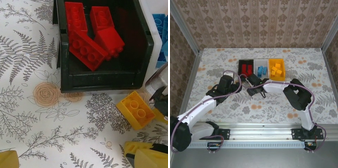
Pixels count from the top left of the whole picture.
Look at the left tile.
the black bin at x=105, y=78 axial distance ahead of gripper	140 millimeters
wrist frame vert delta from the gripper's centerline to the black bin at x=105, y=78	Up by 1 millimeter
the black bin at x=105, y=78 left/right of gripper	Right
